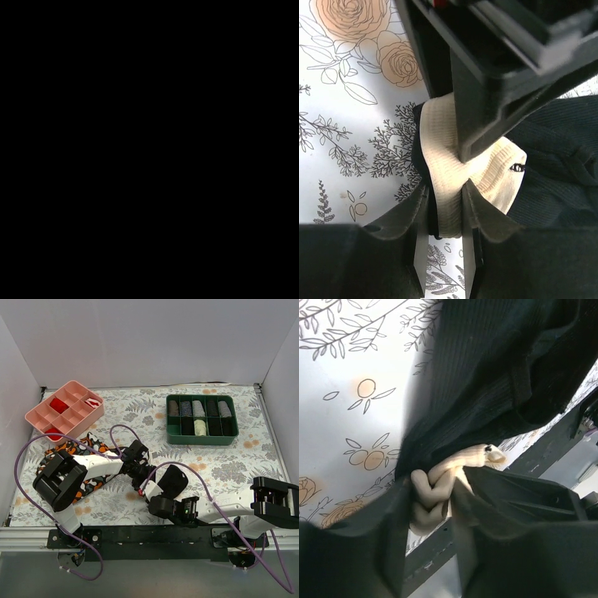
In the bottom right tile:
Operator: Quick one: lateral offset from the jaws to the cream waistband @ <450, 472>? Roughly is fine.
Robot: 1 cm right
